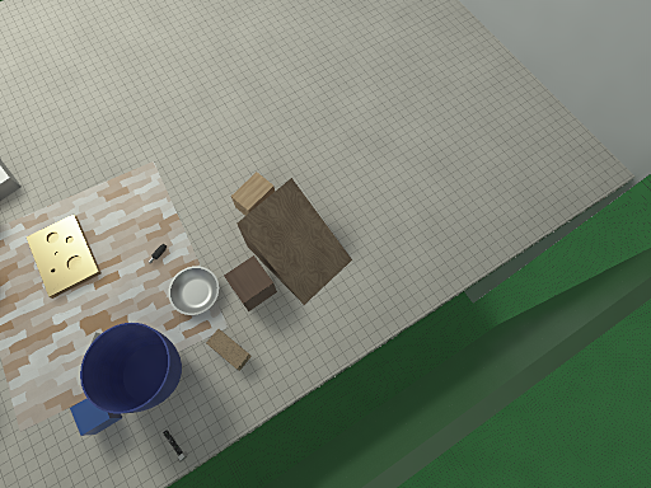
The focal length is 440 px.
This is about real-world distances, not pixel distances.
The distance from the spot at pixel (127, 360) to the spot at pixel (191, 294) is 5.1 in.
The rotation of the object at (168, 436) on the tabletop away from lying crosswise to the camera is 49 degrees.
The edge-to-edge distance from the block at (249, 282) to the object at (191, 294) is 0.6 in.
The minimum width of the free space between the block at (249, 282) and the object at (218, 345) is 1.9 in.
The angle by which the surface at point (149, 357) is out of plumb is 90 degrees.
